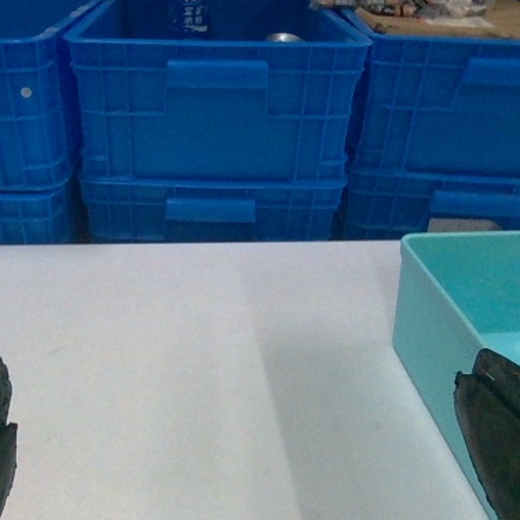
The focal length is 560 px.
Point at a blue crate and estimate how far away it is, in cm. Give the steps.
Pixel: (230, 107)
Edges: (79, 84), (355, 84)
Size in the image = 355 - 79 = 276 px
Real size ≈ 28.5 cm
Depth = focal length × real size / size in the image = 560 × 28.5 / 276 = 57.8 cm
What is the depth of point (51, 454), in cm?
37.2
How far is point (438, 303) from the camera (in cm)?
36.9
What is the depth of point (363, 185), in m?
0.67
